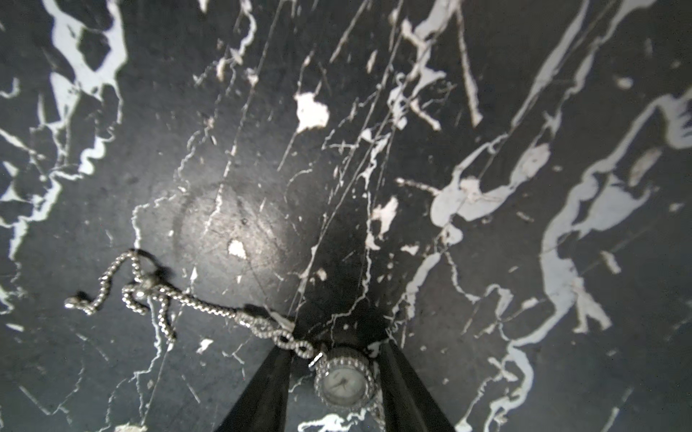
> What width must the gripper clear to close on the watch at (x=344, y=381)? Use cm. No need to be exact.
2 cm
